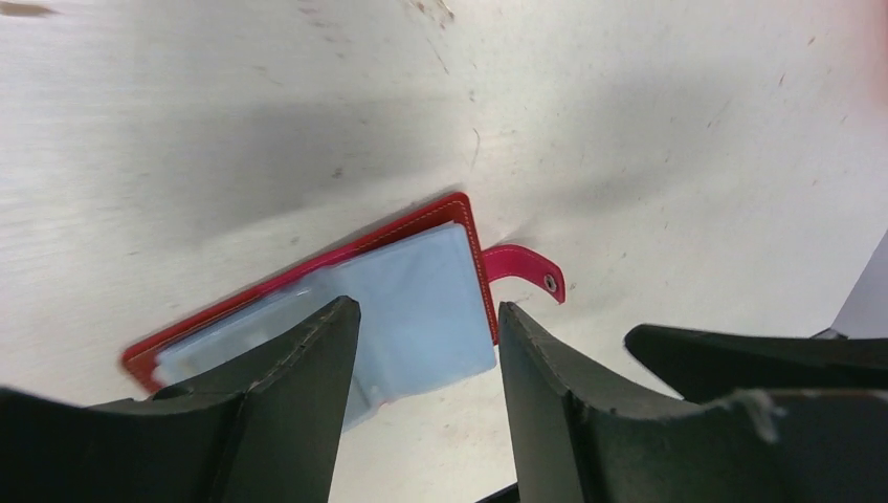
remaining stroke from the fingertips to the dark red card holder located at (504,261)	7.4 cm.
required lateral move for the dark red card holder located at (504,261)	Right.
